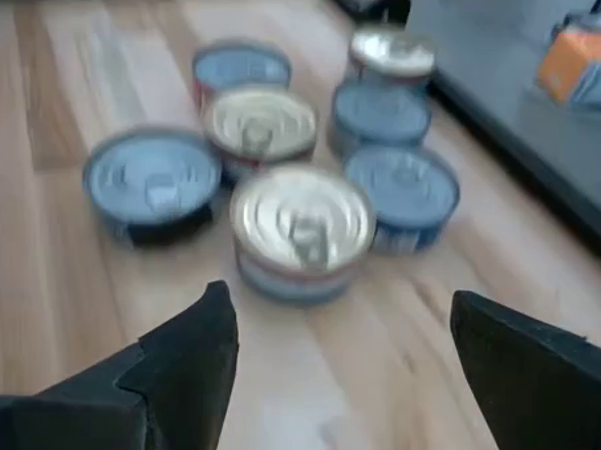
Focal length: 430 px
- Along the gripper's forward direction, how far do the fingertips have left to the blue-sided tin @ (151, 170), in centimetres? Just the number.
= 17.8
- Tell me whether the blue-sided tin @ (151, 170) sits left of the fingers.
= yes
